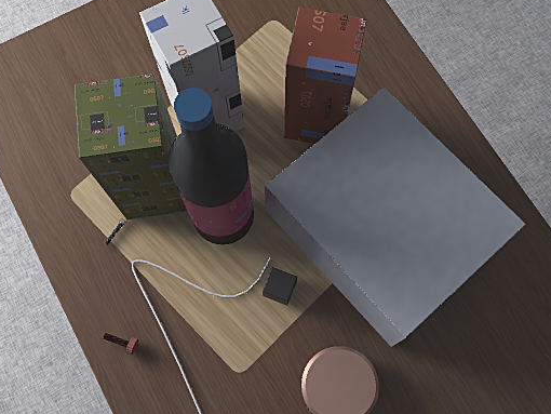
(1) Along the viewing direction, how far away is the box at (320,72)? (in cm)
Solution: The box at (320,72) sits about 66.7 centimetres away.
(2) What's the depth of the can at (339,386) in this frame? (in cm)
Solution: Roughly 71.5 centimetres.
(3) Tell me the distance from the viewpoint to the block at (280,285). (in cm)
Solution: 75.2 centimetres, roughly.
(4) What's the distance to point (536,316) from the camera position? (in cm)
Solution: About 77.2 centimetres from the camera.
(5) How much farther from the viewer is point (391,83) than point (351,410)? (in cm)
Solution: It's 15.8 centimetres farther away.
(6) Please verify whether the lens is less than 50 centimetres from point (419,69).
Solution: no
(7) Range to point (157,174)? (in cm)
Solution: It's about 68.4 centimetres away.
